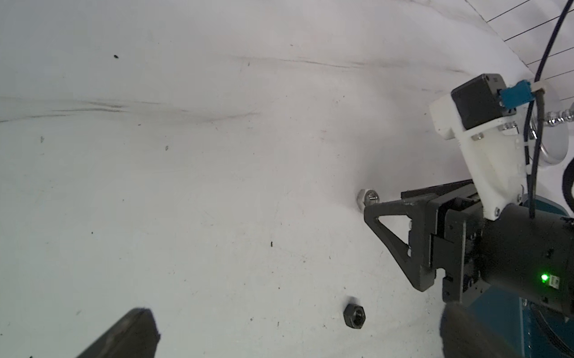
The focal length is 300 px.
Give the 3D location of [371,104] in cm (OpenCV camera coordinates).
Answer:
(9.5, -8.0, 33.6)

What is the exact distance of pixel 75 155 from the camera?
7.55 inches

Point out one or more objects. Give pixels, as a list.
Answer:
- silver nut (370, 198)

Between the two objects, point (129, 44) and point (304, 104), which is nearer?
point (129, 44)

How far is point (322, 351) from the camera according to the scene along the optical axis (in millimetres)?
279

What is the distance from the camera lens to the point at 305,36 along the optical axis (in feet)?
0.97

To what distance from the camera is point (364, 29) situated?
0.34 m

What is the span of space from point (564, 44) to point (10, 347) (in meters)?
0.76

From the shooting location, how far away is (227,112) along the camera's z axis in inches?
9.72

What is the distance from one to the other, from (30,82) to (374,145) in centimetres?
30.0

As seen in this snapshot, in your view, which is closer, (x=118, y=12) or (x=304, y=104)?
(x=118, y=12)

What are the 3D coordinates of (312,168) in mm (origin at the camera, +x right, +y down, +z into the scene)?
(24, -11, 287)

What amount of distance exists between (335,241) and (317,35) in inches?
7.71

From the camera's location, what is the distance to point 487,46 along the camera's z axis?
489mm

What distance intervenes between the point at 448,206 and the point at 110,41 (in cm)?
26.6

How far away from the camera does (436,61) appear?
409 millimetres

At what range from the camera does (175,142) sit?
0.22 m

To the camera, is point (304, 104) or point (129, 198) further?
point (304, 104)
